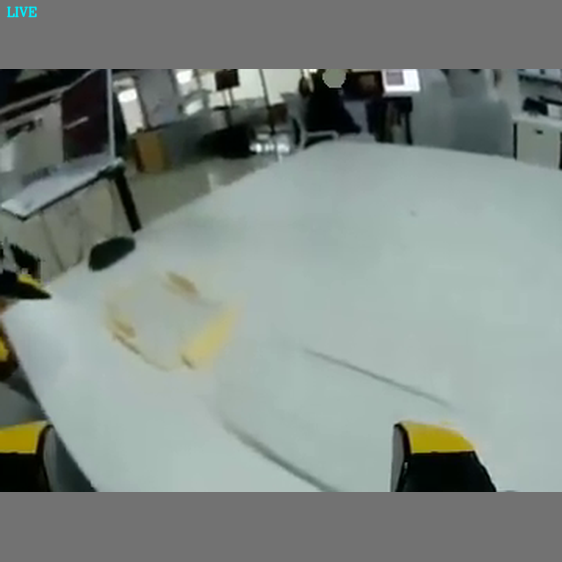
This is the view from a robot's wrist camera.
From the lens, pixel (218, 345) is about 34.2 centimeters away.
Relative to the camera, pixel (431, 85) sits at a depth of 246.6 centimeters.
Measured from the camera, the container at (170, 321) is 38.4 centimeters away.
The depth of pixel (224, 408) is 27.3 centimeters.
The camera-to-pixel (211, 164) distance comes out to 468.4 centimeters.
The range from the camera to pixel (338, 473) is 21.2 centimeters.
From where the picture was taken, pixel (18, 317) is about 42.8 centimeters away.
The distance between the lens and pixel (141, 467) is 22.1 centimeters.
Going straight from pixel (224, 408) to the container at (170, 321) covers 15.3 centimeters.
